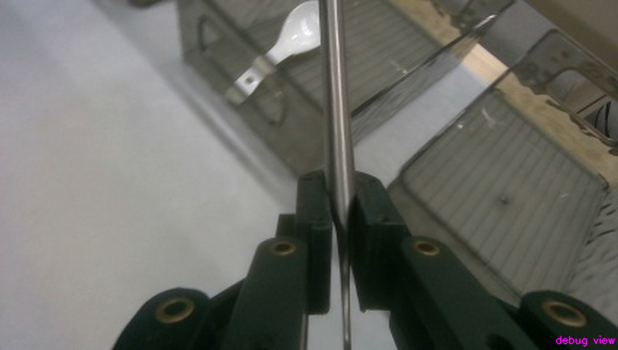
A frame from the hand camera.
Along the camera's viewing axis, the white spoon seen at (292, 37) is 11.0 inches out.
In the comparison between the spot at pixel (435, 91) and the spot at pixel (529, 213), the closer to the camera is the spot at pixel (529, 213).
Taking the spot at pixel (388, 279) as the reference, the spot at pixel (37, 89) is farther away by 5.4 inches.
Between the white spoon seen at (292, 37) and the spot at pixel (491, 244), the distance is 9.4 inches.
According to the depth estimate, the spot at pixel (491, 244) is 9.8 inches from the camera.
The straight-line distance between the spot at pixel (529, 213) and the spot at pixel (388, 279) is 10.5 inches.
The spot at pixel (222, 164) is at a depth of 8.8 inches.
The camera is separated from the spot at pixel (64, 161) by 7.7 inches.
